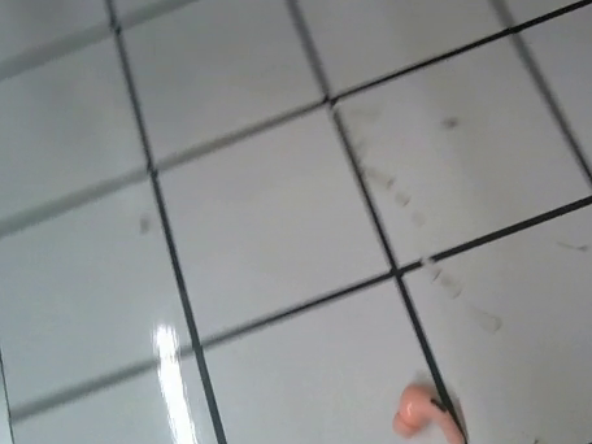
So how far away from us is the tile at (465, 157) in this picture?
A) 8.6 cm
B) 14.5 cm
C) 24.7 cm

C) 24.7 cm

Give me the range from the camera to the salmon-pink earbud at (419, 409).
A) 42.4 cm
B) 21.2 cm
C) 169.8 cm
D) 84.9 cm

B) 21.2 cm

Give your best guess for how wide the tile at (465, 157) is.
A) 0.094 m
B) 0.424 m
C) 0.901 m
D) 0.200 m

A) 0.094 m

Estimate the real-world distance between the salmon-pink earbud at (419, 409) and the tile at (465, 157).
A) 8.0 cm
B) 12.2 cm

B) 12.2 cm

